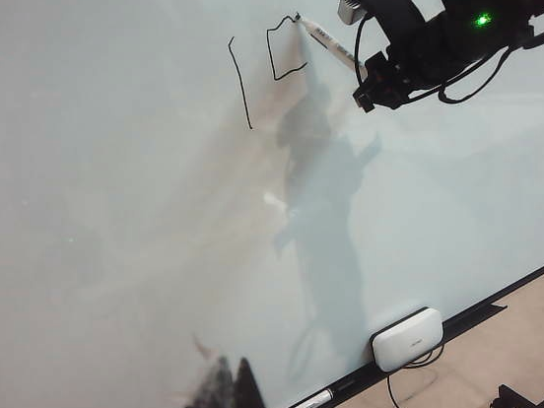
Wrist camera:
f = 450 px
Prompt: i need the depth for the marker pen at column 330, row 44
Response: 55.4 cm

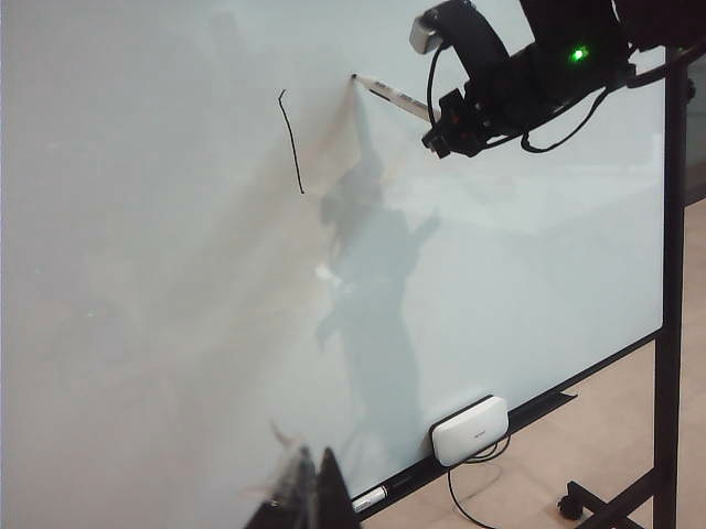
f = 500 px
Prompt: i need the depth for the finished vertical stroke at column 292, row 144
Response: 54.0 cm

